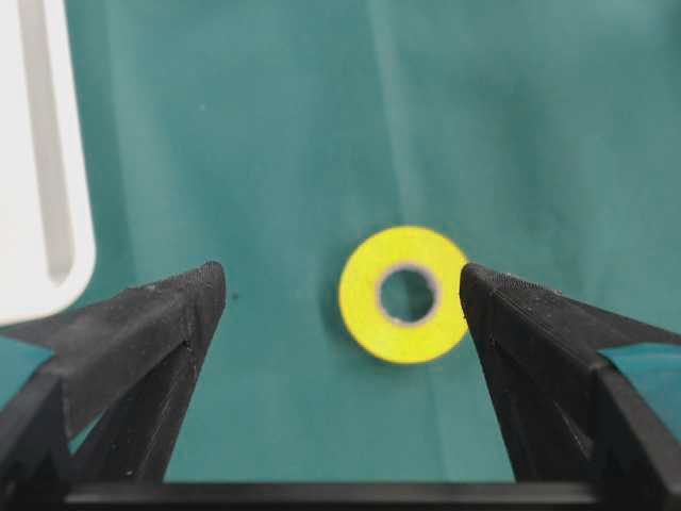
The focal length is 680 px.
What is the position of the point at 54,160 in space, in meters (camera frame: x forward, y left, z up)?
(0.402, 0.163, 0.054)

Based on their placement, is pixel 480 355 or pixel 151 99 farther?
pixel 151 99

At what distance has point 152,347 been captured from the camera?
0.121 metres

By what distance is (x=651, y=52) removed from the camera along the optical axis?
1.337 ft

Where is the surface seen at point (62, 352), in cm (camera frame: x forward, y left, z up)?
(10.1, 4.0, -1.5)

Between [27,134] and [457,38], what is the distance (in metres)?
0.266

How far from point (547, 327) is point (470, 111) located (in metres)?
0.310

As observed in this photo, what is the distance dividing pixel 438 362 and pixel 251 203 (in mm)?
142

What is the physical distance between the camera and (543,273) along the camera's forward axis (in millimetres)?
391

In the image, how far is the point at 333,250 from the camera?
395 millimetres

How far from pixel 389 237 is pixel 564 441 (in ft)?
0.842

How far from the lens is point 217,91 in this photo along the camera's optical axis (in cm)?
40.9

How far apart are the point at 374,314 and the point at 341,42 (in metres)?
0.167

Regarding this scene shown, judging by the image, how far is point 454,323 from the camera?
1.214 ft

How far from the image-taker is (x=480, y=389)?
1.257 ft

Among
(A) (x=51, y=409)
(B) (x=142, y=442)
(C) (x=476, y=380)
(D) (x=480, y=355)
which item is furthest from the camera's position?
(C) (x=476, y=380)

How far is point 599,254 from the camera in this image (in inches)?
15.43

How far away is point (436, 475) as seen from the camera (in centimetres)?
37.7

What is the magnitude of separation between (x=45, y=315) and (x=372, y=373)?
0.180 metres

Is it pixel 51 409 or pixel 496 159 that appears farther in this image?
pixel 496 159

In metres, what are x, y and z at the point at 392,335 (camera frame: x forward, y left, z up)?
(0.371, -0.034, -0.047)

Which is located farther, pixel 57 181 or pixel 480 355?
pixel 57 181

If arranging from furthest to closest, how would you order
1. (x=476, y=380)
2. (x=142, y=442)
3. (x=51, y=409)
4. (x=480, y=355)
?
(x=476, y=380) → (x=480, y=355) → (x=142, y=442) → (x=51, y=409)
